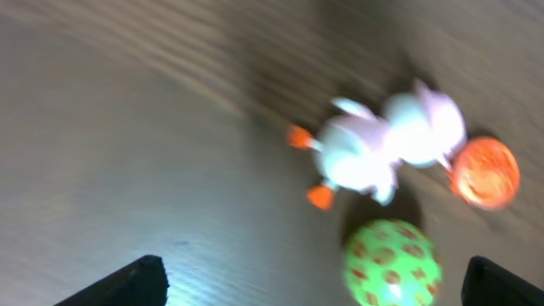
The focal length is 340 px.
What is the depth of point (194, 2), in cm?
26.2
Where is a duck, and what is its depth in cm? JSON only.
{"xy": [379, 144], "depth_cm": 23.7}
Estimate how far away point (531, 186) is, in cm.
30.2
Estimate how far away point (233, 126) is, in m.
0.26
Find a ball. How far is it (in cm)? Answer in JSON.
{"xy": [392, 269], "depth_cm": 21.2}
